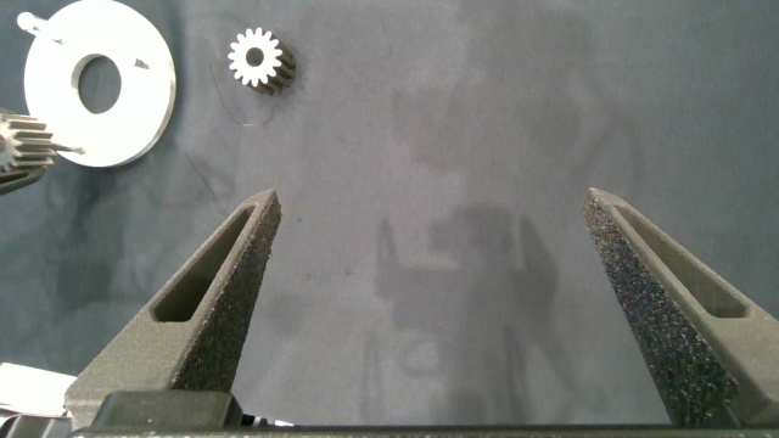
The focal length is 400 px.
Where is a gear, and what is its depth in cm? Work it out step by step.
Position in the image: (261, 55)
Opposite edges: (243, 83), (279, 41)
Span in pixels = √((279 − 243)² + (83 − 41)²) = 55 px
Actual span ≈ 4.0 cm
Depth = focal length × actual span ÷ span in pixels = 400 × 4.0 ÷ 55 = 29.1 cm
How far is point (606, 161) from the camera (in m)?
0.273
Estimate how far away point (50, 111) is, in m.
0.334
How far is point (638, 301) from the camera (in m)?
0.095
